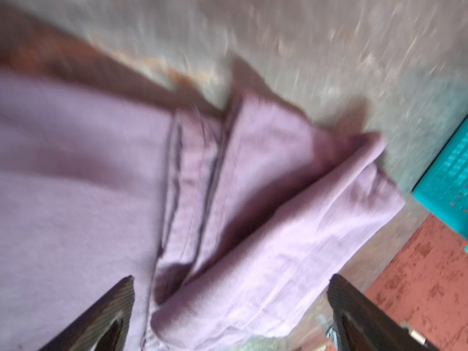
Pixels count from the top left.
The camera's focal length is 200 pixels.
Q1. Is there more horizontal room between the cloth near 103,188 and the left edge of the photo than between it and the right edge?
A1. no

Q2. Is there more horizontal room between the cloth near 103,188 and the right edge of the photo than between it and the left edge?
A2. yes

